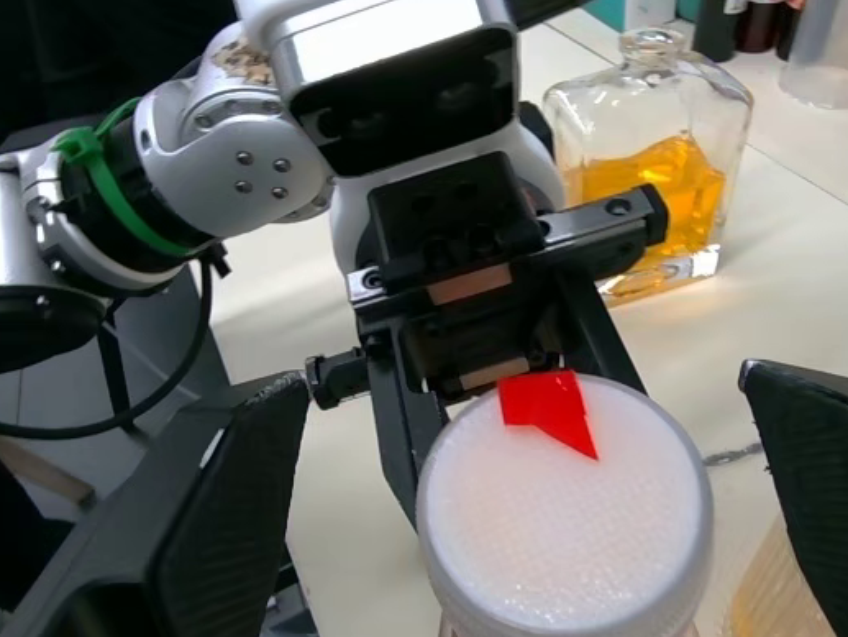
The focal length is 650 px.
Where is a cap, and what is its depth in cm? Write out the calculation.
Position in the image: (565, 519)
Edge pixels: (419, 531), (711, 531)
Span in pixels = 711 - 419 = 292 px
Real span: about 3.5 cm
Distance = focal length * real span / span in pixels = 650 * 3.5 / 292 = 7.8 cm
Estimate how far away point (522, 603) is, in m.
0.073
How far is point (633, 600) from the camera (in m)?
0.072
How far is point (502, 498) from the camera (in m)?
0.083
